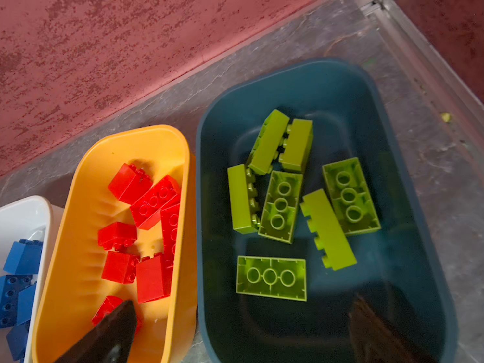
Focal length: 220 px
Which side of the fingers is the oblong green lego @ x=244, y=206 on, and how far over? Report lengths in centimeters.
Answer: Taken left-right from the claw, the oblong green lego @ x=244, y=206 is located 0.7 centimeters right.
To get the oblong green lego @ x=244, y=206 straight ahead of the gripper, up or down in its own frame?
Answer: To aim directly at the oblong green lego @ x=244, y=206, the end effector must shift, in its own frame, down.
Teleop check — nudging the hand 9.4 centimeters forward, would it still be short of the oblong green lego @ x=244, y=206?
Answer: yes
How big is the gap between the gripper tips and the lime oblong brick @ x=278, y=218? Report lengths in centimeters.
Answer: The lime oblong brick @ x=278, y=218 is located 13.3 centimeters from the end effector's fingertips.
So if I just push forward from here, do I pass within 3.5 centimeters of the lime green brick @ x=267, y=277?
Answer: no
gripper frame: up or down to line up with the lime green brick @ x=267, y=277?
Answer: In gripper coordinates, the vertical direction toward the lime green brick @ x=267, y=277 is down.
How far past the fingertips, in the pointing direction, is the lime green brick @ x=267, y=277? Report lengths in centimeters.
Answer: The lime green brick @ x=267, y=277 lies ahead of the gripper tips, along the gripper axis, by 8.6 centimeters.
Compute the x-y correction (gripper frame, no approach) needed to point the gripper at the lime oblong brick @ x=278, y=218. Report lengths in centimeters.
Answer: In the tool frame, pointing the fingers straight at the lime oblong brick @ x=278, y=218 calls for a shift of 4.2 centimeters right and 3.5 centimeters down.
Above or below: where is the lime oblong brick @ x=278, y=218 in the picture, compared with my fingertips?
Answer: In the picture, the lime oblong brick @ x=278, y=218 is above the fingertips.
